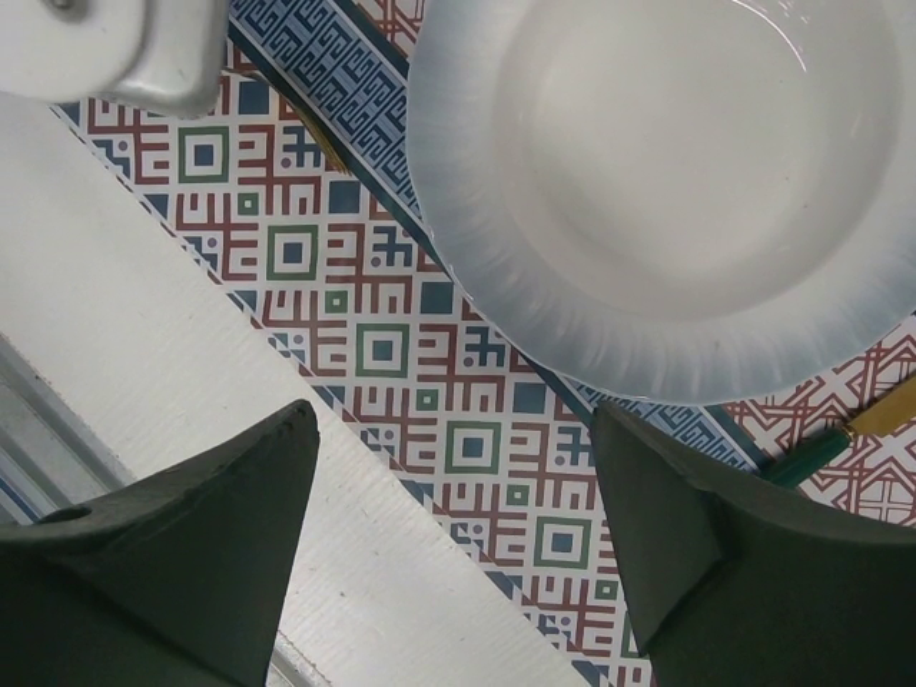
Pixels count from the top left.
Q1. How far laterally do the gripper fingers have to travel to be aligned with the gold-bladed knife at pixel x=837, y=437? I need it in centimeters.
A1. right 16.3 centimeters

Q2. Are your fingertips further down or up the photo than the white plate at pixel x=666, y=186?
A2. down

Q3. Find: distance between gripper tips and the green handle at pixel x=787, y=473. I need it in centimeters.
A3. approximately 17.3 centimeters

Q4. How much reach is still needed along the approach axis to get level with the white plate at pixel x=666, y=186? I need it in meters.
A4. approximately 0.117 meters

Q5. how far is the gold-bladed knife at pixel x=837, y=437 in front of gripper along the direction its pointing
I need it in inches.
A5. approximately 1.5 inches

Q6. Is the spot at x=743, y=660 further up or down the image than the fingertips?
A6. down

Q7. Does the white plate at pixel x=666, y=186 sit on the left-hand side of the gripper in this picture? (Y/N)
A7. N

